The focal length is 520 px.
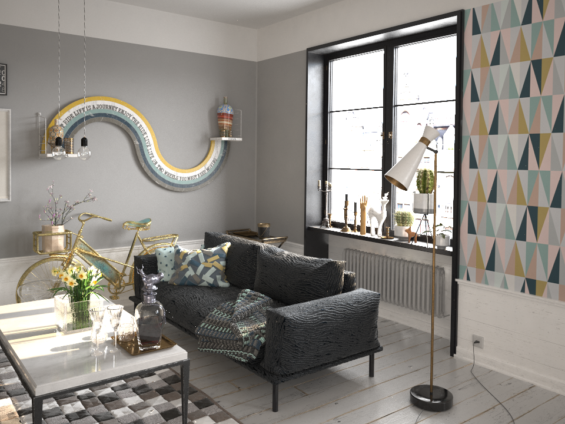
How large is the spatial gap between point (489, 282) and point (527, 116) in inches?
47.6

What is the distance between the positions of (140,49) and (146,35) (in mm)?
157

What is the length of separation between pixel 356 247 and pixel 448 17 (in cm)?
236

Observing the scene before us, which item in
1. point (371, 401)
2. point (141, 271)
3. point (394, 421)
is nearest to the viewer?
point (141, 271)

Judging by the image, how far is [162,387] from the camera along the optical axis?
3.43m

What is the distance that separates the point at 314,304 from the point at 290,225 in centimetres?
239

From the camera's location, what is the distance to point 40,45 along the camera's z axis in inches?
181

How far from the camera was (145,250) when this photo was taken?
5174 millimetres

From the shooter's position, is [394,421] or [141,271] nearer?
[141,271]

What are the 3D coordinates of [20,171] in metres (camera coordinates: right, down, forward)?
(-2.32, -0.36, 4.62)

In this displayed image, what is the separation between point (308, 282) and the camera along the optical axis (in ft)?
12.1

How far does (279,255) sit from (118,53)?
264 cm

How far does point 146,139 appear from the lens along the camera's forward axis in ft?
17.2

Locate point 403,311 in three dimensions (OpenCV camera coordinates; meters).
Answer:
(1.11, 0.90, 4.83)

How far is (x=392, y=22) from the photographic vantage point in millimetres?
4347

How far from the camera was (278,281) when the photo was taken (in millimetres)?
3885

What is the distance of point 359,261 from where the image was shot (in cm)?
514

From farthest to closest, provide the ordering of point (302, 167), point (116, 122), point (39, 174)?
point (302, 167)
point (116, 122)
point (39, 174)

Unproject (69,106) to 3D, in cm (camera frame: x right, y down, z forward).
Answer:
(-197, -98, 477)

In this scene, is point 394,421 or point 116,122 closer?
point 394,421

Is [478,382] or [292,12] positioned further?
[292,12]

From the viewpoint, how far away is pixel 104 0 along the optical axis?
4890 millimetres

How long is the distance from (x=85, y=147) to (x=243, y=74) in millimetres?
3207
